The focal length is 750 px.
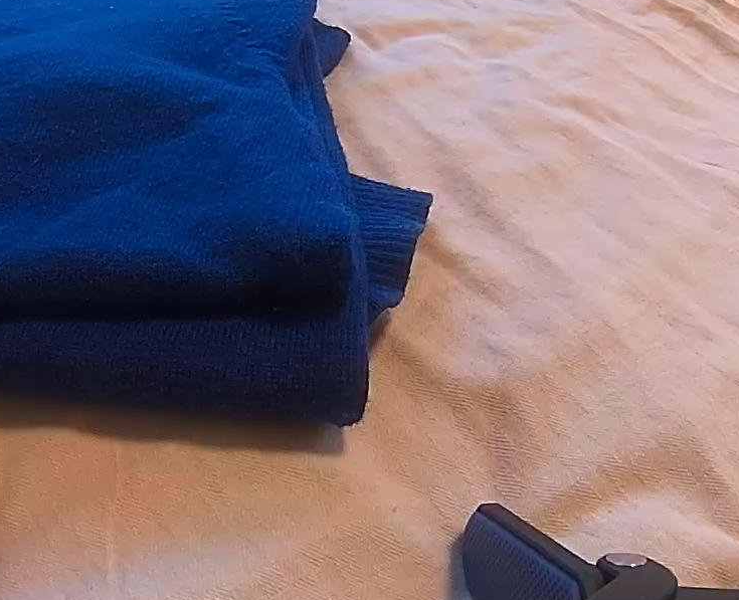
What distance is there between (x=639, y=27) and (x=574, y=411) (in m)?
0.284

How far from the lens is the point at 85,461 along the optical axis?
0.144 meters

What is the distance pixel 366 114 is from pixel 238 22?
5.5 cm

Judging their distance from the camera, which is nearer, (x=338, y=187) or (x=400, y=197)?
(x=338, y=187)

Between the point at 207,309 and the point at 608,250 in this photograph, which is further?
the point at 608,250

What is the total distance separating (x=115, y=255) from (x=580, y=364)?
0.113m

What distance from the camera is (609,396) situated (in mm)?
175

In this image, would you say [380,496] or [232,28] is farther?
[232,28]

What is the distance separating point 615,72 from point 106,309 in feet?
0.856

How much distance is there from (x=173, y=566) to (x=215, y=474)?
23 millimetres

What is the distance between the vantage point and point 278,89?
207mm

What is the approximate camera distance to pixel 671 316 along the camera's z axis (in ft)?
0.653

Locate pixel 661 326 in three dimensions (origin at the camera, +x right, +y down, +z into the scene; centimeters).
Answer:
(8.0, 0.6, 19.5)

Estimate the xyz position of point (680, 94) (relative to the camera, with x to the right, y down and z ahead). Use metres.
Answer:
(0.145, -0.093, 0.314)

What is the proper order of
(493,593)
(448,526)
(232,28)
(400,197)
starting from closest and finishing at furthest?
1. (493,593)
2. (448,526)
3. (400,197)
4. (232,28)

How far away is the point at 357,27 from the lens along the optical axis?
32.1 centimetres

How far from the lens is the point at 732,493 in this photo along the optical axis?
0.157m

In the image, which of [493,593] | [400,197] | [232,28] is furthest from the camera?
[232,28]

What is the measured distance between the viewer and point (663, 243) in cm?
22.5

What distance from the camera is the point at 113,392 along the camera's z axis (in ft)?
0.486

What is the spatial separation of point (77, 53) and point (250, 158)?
0.238 ft

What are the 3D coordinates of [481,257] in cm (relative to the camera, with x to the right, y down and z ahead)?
(3.1, -1.2, 20.8)

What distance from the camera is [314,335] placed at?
0.152 metres
